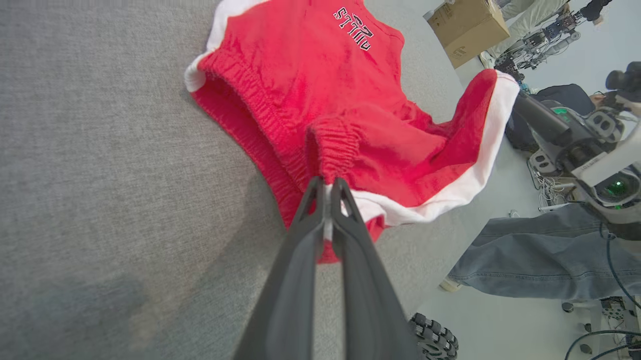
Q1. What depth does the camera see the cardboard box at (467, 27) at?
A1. 37.8 inches or so.

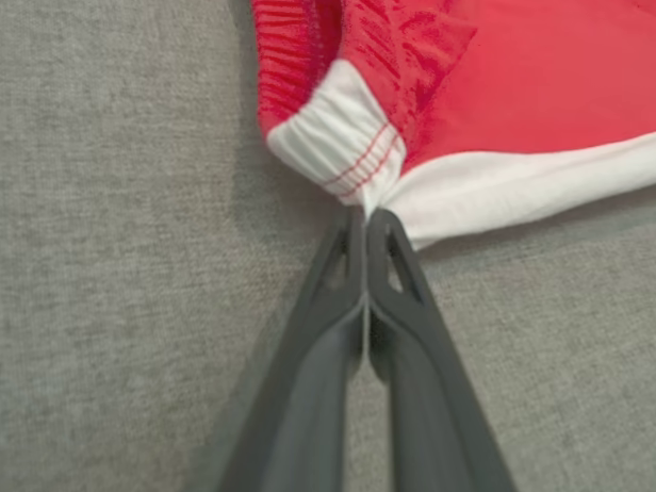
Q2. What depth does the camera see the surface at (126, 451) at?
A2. 3.4 inches or so.

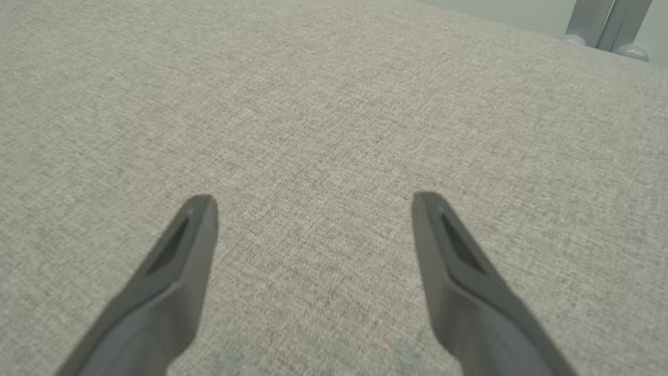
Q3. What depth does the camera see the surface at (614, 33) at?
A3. 20.7 inches or so.

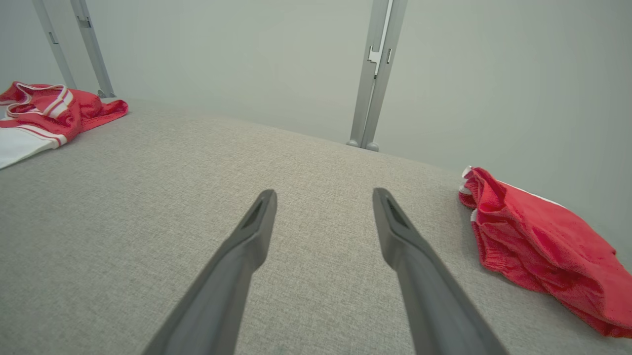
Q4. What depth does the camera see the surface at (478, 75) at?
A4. 21.9 inches or so.

